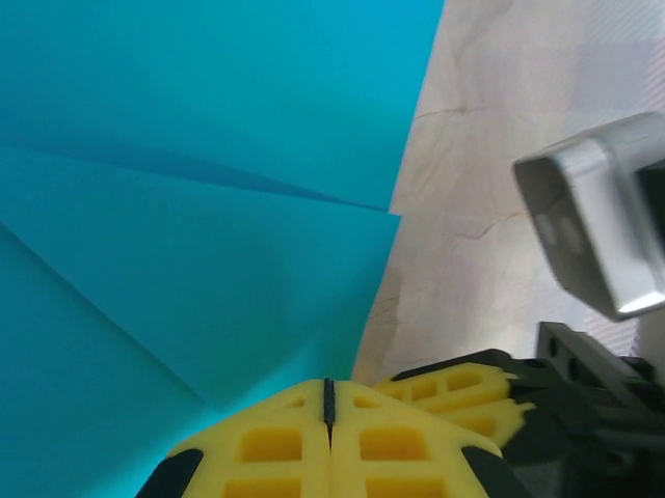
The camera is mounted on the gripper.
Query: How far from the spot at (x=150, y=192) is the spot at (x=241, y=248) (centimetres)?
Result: 2.3 cm
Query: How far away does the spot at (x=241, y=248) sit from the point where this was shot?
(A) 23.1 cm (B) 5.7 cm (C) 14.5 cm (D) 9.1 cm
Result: D
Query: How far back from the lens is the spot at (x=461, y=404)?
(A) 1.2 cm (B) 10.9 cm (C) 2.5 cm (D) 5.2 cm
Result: B
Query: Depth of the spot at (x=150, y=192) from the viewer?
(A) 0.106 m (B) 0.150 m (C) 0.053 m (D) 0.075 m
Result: D
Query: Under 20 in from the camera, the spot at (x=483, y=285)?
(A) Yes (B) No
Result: A
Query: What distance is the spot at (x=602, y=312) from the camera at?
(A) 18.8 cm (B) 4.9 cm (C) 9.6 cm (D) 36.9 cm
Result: C
